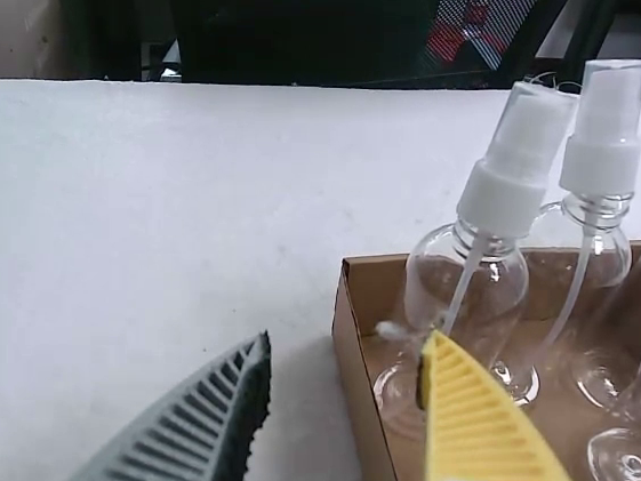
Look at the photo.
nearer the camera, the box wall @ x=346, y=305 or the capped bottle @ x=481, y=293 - The capped bottle
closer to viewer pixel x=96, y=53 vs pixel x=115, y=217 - Pixel x=115, y=217
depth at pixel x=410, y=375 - 24.3 cm
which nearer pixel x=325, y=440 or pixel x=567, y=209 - Pixel x=567, y=209
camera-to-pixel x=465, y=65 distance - 63.8 cm
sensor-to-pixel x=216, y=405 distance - 9.4 cm
